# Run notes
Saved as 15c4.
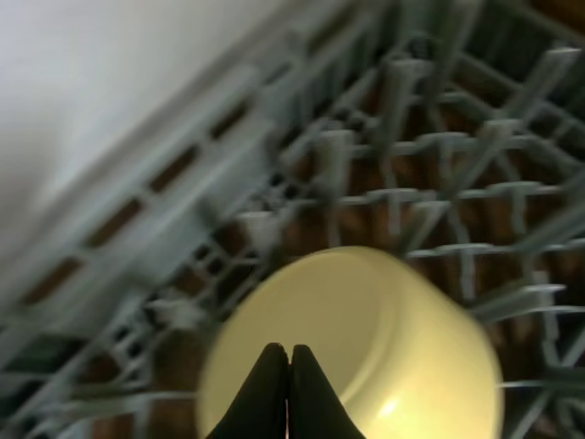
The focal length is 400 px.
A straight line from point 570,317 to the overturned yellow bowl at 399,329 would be 5.7 inches long.
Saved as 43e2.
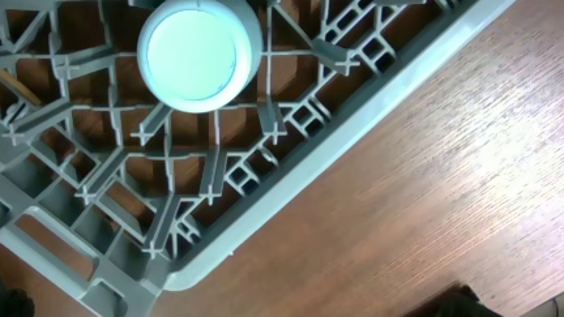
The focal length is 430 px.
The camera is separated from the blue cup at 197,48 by 8.2 inches.
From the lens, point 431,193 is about 14.4 inches away.
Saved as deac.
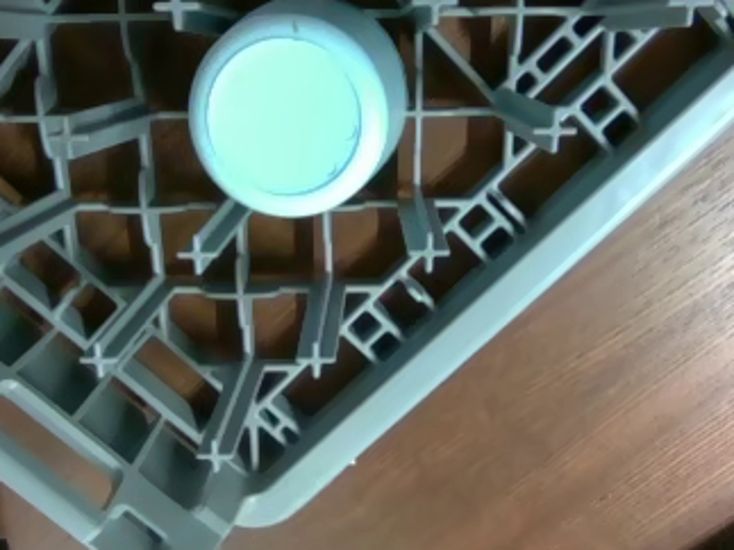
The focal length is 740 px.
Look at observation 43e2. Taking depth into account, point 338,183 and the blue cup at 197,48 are 7.4 inches apart.
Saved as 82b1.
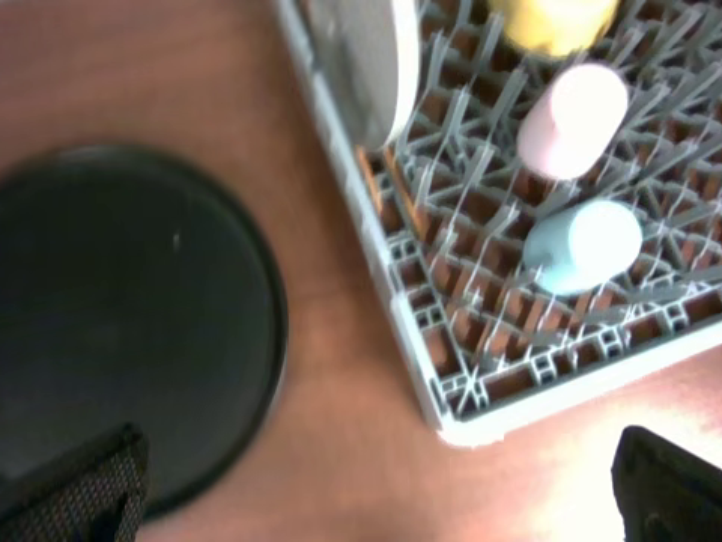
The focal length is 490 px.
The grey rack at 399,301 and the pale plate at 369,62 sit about 8.0 inches from each other.
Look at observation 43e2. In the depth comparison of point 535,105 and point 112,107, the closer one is point 112,107.
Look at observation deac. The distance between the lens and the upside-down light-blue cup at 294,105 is 8.4 inches.
